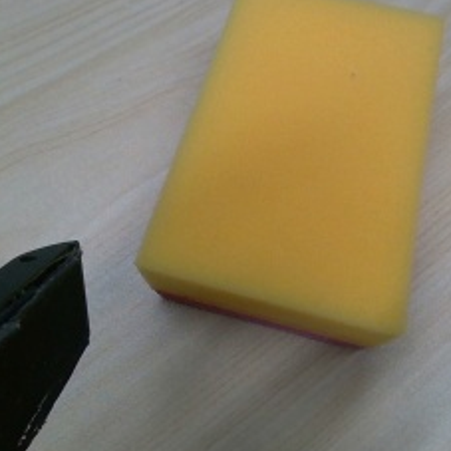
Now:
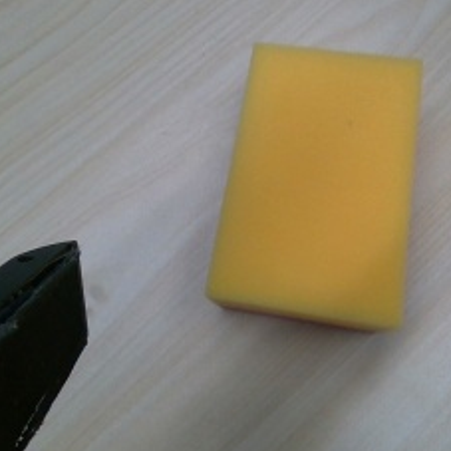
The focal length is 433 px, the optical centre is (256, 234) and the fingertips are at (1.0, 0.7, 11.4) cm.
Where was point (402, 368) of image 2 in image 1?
[391, 400]
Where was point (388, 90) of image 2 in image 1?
[403, 41]
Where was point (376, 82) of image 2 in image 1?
[390, 30]
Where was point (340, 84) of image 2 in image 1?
[346, 27]
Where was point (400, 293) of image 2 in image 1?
[403, 292]
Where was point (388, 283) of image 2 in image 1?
[390, 271]
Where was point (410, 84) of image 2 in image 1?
[429, 41]
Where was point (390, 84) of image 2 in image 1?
[405, 37]
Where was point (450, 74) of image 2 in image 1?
out of view
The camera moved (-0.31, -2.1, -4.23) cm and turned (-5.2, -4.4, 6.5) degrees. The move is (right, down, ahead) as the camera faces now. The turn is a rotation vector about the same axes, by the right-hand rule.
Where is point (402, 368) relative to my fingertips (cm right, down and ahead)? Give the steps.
Match in image 1: (391, 400)
Lens distortion: small
Corrected for the turn = (391, 400) rotated by (5.2, 4.4, -6.5) degrees = (440, 342)
Disparity in x = 440 - 402 = 38 px
Pixels from centre = 440 - 256 = 184 px
Depth = (focal length * move right - pixels from centre * move ahead) / disparity = (433 * (-0.31) - 184 * (-4.23)) / 38 = (-134.23 - (-778.32)) / 38 = 644.09 / 38 = 16.9 cm
Right of the camera = (x - centre x) * depth / focal length = (402 - 256) * 16.9 / 433 = 5.7 cm
Down from the camera = (y - centre y) * depth / focal length = (368 - 234) * 16.9 / 433 = 5.2 cm
Offset = (right, down, depth) - fingertips = (5.7, 5.2, 16.9) - (1.0, 0.7, 11.4) = (4.7, 4.5, 5.5) cm
Would the fingertips close on that exact spot? no
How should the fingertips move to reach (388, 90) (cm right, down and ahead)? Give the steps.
Match in image 1: (403, 41)
Lens distortion: small
Corrected for the turn = (403, 41) rotated by (5.2, 4.4, -6.5) degrees = (422, -34)
Disparity in y = -34 - 90 = -124 px
Pixels from centre = -34 - 234 = -268 px
Depth = (focal length * move down - pixels from centre * move ahead) / disparity = (433 * (-2.1) - (-268) * (-4.23)) / (-124) = (-909.3 - 1133.64) / (-124) = -2042.94 / (-124) = 16.5 cm
Right of the camera = (x - centre x) * depth / focal length = (388 - 256) * 16.5 / 433 = 5.0 cm
Down from the camera = (y - centre y) * depth / focal length = (90 - 234) * 16.5 / 433 = -5.5 cm
Offset = (right, down, depth) - fingertips = (5.0, -5.5, 16.5) - (1.0, 0.7, 11.4) = (4.0, -6.2, 5.1) cm
Would the fingertips close on that exact spot? no
